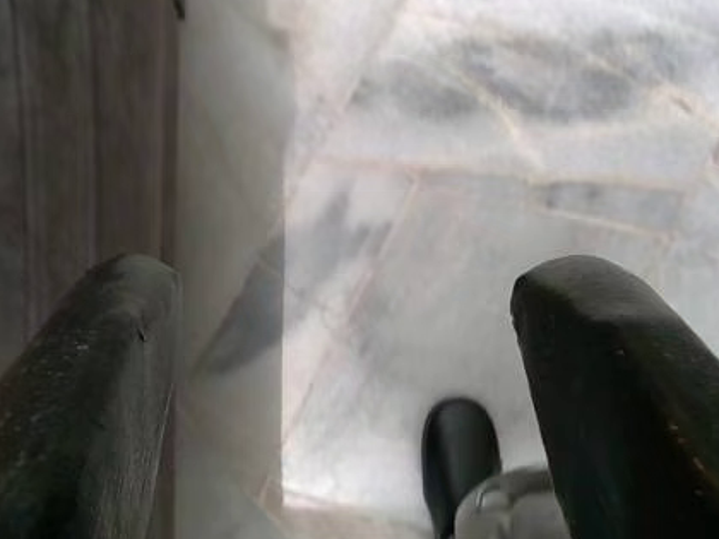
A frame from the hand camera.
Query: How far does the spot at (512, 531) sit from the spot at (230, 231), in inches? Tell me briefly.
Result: Around 16.9 inches, point to point.
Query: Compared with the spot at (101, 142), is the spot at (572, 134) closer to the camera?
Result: no
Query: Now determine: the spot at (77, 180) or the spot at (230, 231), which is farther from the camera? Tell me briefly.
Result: The spot at (230, 231), by depth.
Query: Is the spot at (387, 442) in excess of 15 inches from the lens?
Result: yes
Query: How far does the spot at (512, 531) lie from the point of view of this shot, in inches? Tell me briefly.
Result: Close to 13.1 inches.
